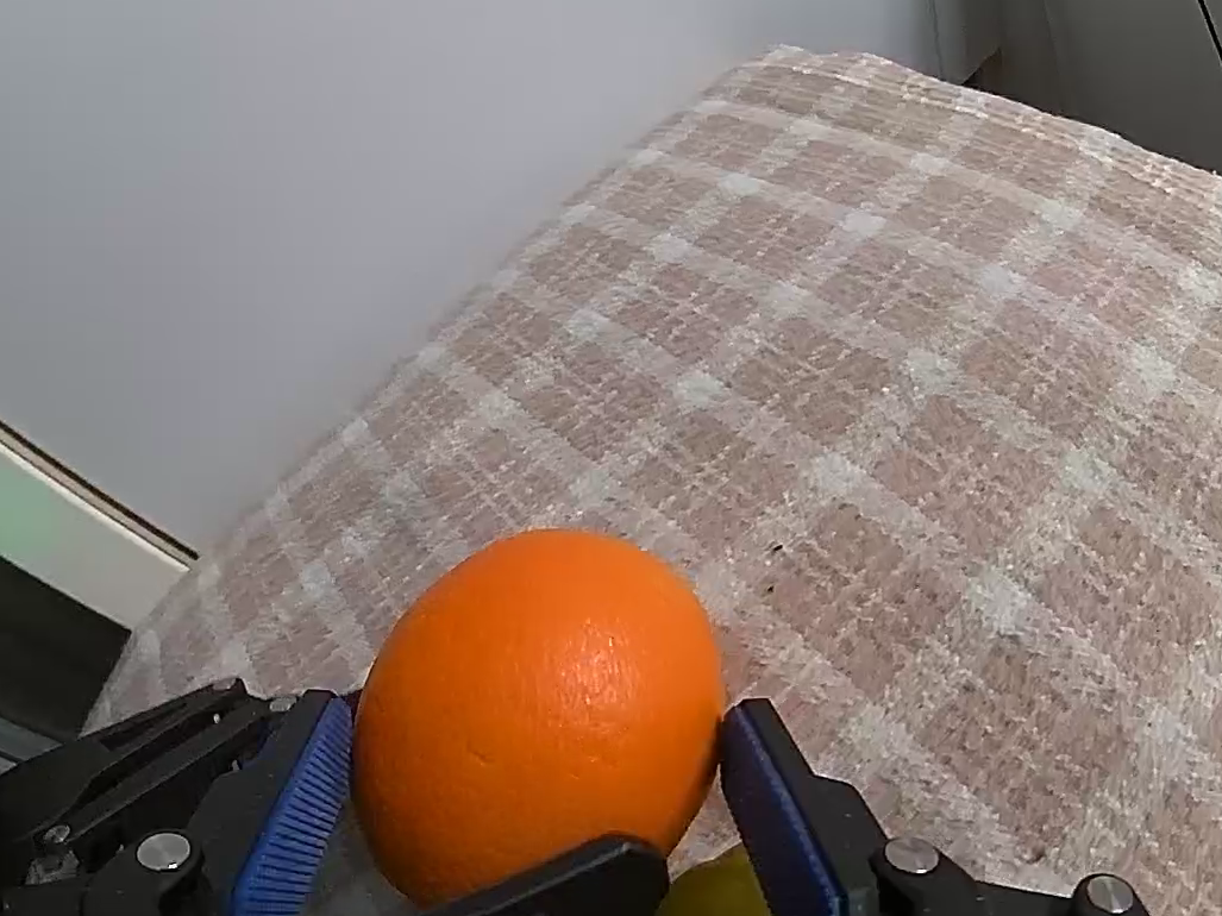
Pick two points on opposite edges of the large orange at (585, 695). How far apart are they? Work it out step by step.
Real span: about 6.1 cm
Edge pixels: (355, 746), (721, 665)
Apparent span = sqrt((721 - 355)^2 + (746 - 665)^2) = 375 px
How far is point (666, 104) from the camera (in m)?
0.28
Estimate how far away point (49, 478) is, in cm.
23.1
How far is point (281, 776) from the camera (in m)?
0.09
